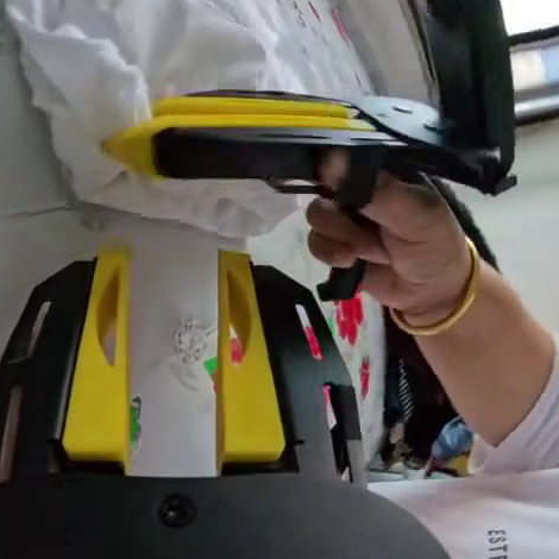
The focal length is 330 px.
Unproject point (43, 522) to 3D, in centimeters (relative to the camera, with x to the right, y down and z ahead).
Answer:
(-3.5, 4.2, 3.7)

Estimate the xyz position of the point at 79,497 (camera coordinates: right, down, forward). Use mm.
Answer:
(-31, 38, 43)

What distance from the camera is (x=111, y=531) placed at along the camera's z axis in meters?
0.041

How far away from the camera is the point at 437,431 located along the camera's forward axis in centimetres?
77.3

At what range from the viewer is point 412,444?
2.754ft

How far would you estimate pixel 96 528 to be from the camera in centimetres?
4.0

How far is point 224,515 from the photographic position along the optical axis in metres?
0.049

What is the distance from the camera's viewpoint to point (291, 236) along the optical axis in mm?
354

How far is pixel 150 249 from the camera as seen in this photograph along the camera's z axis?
0.592 ft

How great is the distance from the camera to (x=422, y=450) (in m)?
0.809

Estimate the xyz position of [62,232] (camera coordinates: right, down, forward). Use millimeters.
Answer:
(-100, -21, 132)

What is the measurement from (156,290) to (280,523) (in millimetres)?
154

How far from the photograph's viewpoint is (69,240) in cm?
13.5
